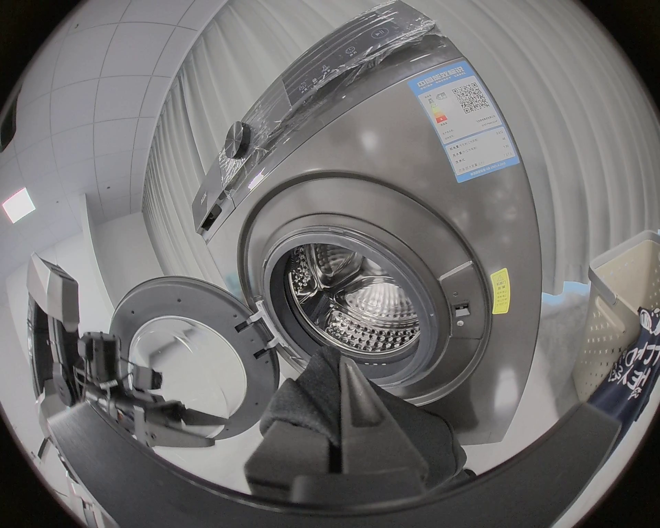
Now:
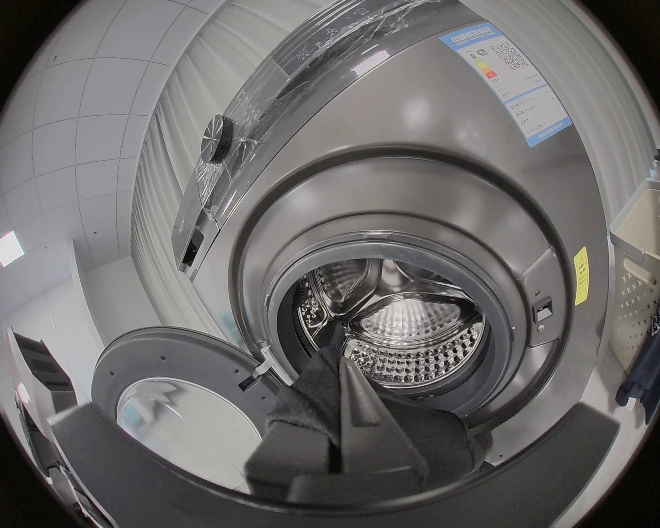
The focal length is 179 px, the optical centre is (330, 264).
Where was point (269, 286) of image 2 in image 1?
[267, 253]
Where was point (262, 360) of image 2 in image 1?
[255, 311]
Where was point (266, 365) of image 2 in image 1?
[258, 315]
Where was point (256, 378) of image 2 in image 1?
[249, 324]
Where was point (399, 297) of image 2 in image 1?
[379, 280]
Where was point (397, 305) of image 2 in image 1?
[376, 286]
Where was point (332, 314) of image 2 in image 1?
[322, 285]
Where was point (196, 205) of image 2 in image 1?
[217, 186]
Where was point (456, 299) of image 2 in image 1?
hidden
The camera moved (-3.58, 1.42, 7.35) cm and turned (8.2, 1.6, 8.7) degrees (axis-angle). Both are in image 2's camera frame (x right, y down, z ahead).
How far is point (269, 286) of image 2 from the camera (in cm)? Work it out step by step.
In image 1: (267, 253)
Lens distortion: small
With the camera's turn undone = (267, 253) rotated by (-8.2, -1.6, -8.7) degrees = (262, 289)
Parallax in x = 262 - 269 = -7 px, too small to triangulate
Estimated depth ≈ 21.9 cm
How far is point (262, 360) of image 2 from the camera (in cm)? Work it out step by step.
In image 1: (255, 311)
Lens distortion: too large to triangulate
Estimated depth ≈ 29.9 cm
